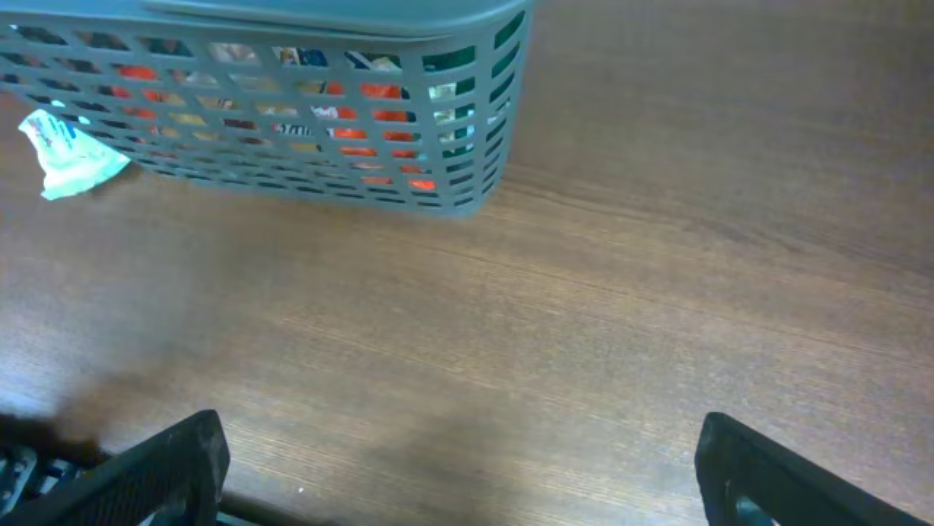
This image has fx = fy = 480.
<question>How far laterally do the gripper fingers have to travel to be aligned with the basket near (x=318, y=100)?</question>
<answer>3.2 inches left</answer>
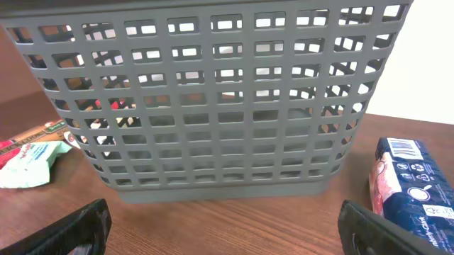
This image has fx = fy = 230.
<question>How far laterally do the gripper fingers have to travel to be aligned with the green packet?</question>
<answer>12.8 inches left</answer>
